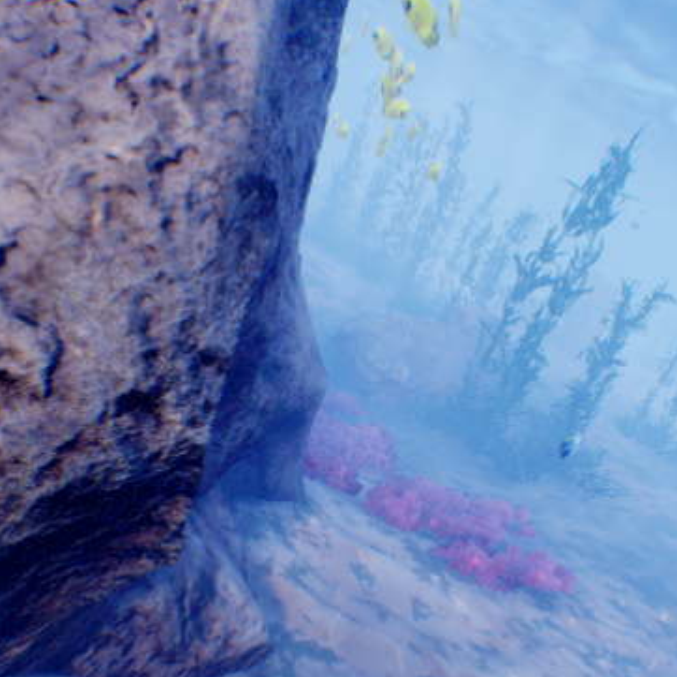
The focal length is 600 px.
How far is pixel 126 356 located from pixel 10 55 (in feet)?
4.93

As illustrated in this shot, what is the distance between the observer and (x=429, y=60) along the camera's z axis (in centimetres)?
4858

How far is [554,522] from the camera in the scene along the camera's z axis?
517 inches

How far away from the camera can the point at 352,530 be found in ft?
27.9

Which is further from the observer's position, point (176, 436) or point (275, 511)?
point (275, 511)

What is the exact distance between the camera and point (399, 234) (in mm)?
28766

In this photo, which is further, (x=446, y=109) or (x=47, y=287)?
(x=446, y=109)

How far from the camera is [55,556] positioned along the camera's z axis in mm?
3094

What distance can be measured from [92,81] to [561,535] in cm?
1244

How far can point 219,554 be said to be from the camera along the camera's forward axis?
208 inches

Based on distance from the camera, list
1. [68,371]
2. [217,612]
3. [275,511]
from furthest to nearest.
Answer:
[275,511] > [217,612] > [68,371]

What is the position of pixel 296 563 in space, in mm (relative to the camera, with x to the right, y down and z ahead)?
(-497, 2735, 6922)

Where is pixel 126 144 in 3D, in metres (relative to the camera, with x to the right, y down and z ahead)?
(-0.97, -0.87, 3.05)

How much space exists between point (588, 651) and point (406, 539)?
313 cm

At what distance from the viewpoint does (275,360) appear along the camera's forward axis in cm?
664

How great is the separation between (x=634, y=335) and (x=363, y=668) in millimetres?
70597

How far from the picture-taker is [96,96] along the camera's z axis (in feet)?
10.3

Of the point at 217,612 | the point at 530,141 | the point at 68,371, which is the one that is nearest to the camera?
the point at 68,371

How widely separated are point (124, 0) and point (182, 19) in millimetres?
285

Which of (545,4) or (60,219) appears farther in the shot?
(545,4)

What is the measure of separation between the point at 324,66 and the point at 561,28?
85.2 ft

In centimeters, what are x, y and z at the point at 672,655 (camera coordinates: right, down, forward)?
(536, 509, 857)

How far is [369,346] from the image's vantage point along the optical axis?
18480mm
